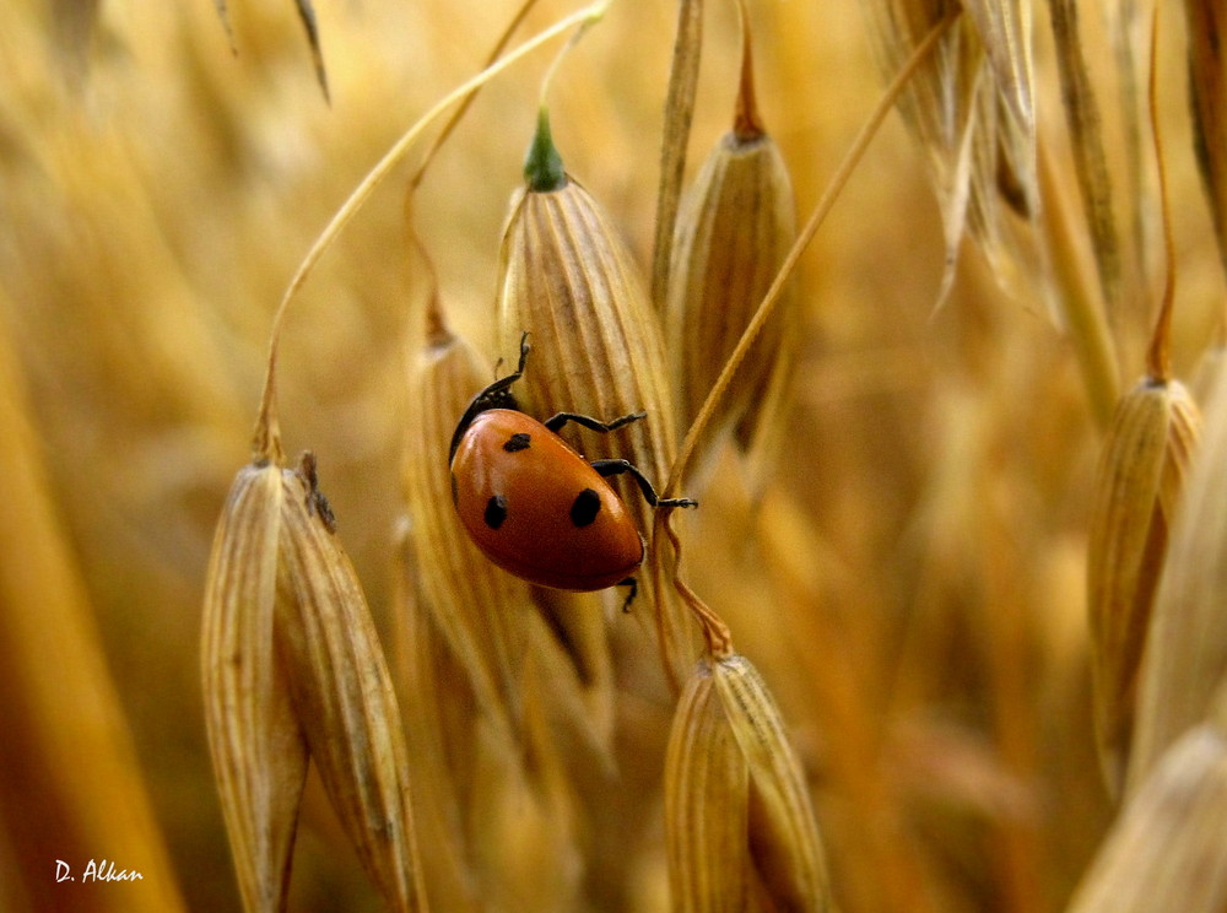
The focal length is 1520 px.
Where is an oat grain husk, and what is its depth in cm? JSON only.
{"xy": [592, 351], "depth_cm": 4.3}
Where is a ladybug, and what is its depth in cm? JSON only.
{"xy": [545, 495], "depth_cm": 4.7}
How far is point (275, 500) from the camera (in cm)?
4.4
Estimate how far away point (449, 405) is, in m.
0.048
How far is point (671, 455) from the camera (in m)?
0.044
